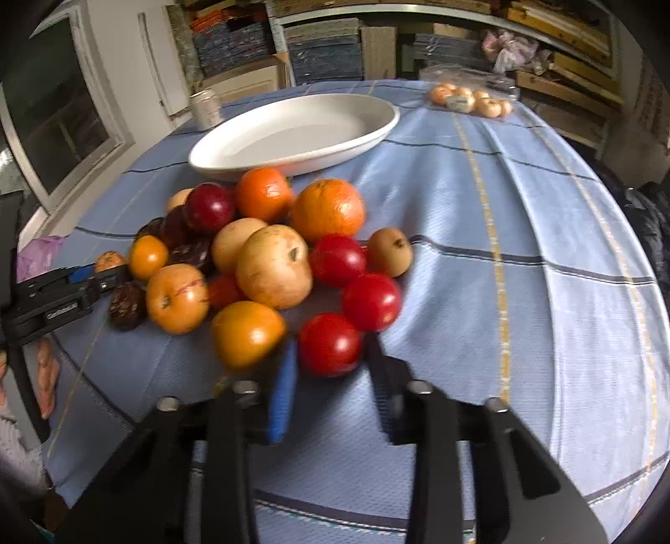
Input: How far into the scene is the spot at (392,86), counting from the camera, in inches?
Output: The depth is 17.3 in.
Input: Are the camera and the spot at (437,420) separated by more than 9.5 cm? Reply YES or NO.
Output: NO
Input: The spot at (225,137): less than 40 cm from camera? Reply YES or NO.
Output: YES
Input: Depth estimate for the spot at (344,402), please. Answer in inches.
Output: 4.3 in from the camera.
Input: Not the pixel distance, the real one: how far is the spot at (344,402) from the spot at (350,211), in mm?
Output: roughly 106 mm
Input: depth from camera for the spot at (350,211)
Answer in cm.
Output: That's 15.1 cm.
